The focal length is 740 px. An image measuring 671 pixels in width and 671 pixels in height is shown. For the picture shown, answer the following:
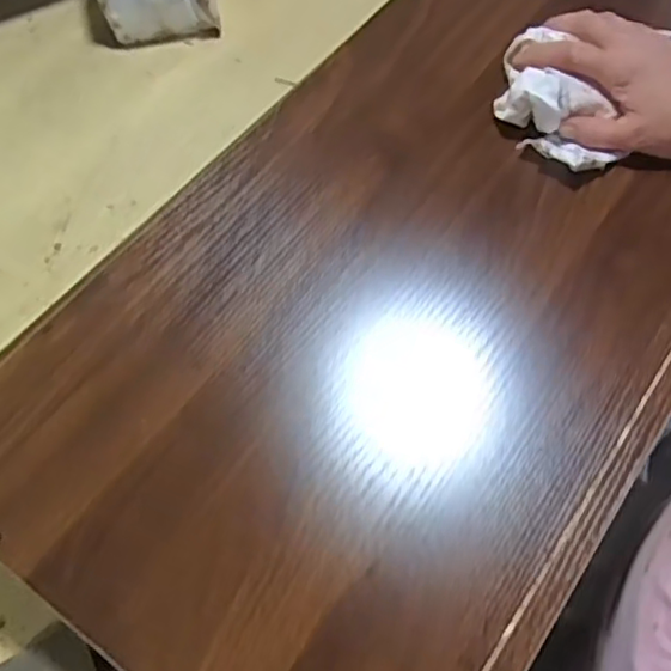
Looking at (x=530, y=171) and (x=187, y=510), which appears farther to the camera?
(x=530, y=171)

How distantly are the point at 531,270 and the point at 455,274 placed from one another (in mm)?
53

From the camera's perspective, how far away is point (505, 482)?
414 millimetres

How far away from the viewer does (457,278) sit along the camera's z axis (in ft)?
1.576

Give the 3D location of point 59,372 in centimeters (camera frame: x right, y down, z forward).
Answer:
(-16.6, 2.2, 47.6)

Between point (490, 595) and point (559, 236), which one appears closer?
point (490, 595)

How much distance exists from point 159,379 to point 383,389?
0.137 meters

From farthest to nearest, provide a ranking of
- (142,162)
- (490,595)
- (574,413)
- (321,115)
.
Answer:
(142,162), (321,115), (574,413), (490,595)

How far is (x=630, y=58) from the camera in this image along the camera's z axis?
498 millimetres

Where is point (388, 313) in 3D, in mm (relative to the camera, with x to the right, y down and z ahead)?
(35, -14, 475)

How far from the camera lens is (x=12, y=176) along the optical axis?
66.2 cm

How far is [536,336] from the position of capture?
0.461m

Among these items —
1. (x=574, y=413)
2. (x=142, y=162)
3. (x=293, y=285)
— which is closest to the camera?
(x=574, y=413)

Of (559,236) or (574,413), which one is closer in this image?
(574,413)

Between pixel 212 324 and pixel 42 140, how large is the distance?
31.5 cm

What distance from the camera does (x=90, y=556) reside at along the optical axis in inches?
16.43

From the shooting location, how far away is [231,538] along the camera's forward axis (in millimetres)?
417

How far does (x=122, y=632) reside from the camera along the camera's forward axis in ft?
1.305

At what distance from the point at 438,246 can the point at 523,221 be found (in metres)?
0.064

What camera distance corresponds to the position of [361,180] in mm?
527

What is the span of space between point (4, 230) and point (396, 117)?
333 mm

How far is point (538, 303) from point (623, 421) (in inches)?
3.75

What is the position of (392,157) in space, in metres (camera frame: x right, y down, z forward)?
(0.043, -0.129, 0.534)
